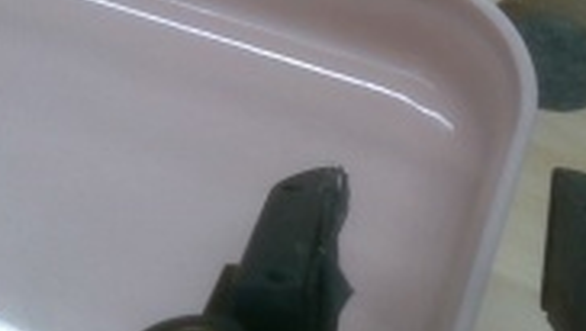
Prompt: Distance of the spot at pixel (529, 271) from the lens?
Response: Its depth is about 0.201 m.

Prompt: Is the separation between the spot at pixel (539, 226) and the camera under 0.4 m? Reply YES or NO.
Response: YES

Prompt: Distance of the spot at pixel (545, 94) from the lens?
Response: That's 0.228 m.

Prompt: Camera-wise, the spot at pixel (513, 329) or the spot at pixel (14, 175), which is closer?
Response: The nearer one is the spot at pixel (14, 175).

Prompt: How far back from the lens is the spot at pixel (529, 200)?
Response: Estimated at 0.209 m.

Prompt: Quick sanity check: the spot at pixel (497, 281) more than 0.34 m out from the camera? Reply YES or NO.
Response: NO

